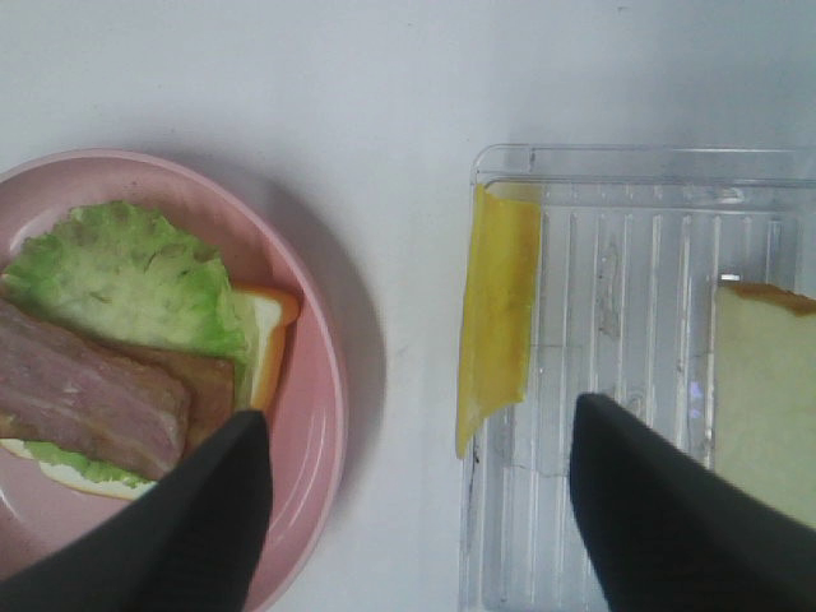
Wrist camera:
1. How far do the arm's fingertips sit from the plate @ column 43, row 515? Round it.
25 cm
